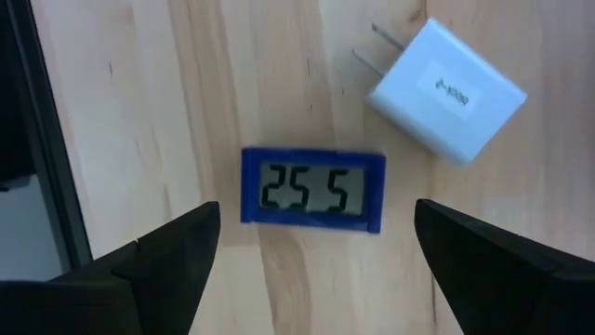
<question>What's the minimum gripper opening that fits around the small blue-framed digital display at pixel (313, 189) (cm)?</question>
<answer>3.4 cm.</answer>
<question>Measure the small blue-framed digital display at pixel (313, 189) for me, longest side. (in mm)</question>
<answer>63 mm.</answer>
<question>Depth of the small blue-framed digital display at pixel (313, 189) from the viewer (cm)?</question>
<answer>13.2 cm.</answer>
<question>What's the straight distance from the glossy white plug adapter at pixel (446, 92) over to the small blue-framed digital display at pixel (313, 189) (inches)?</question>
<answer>2.5 in.</answer>
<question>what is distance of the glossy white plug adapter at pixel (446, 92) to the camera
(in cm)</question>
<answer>11.1 cm.</answer>
